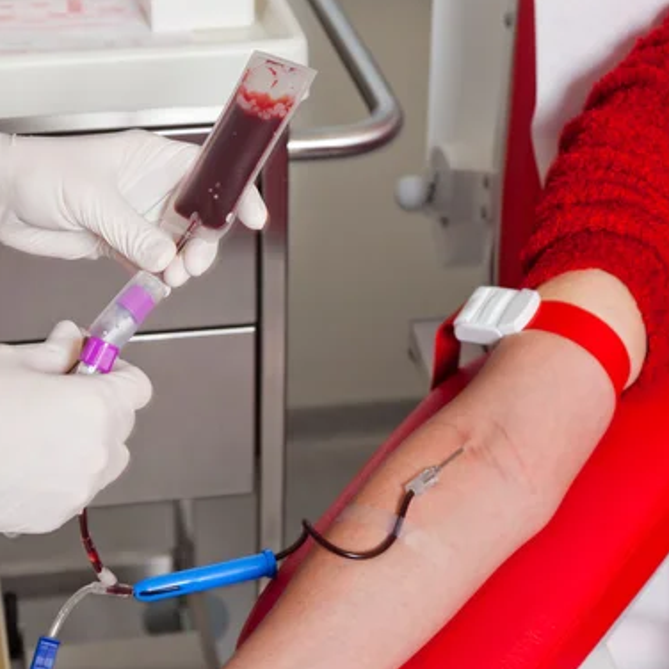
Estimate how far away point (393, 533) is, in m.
0.86
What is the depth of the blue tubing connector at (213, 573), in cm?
86.5
